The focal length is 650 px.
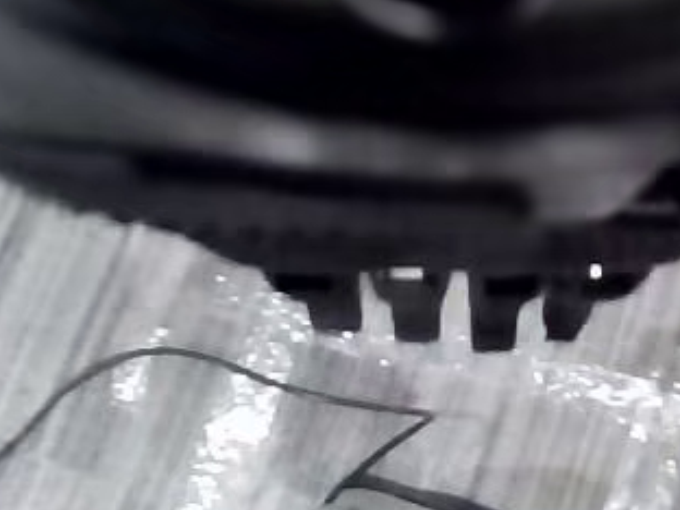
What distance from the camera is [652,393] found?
0.578 metres

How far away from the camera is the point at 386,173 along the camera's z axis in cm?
6.3

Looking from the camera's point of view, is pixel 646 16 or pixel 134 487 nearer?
pixel 646 16

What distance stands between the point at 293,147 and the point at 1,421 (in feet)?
2.406

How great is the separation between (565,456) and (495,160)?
583mm

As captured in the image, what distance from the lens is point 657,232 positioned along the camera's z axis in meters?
0.070

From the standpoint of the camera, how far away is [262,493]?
62.5 cm

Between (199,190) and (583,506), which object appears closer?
(199,190)

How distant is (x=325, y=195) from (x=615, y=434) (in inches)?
23.43

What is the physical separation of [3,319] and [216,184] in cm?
74.1

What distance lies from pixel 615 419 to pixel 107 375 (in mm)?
503

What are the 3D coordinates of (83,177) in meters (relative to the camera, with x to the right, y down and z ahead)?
(-0.023, -0.006, 0.068)

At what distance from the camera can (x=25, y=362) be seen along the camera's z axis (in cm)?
71.3

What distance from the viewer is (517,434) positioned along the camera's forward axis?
1.923 feet

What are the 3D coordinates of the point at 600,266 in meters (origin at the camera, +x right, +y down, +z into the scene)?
(0.032, 0.001, 0.077)

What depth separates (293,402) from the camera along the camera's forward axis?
649 millimetres

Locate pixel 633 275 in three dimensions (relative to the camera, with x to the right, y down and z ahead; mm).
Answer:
(42, 2, 89)

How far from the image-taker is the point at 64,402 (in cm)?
69.4

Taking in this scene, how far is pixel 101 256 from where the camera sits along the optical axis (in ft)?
2.411

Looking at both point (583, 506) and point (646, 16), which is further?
point (583, 506)

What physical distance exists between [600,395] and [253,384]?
342mm
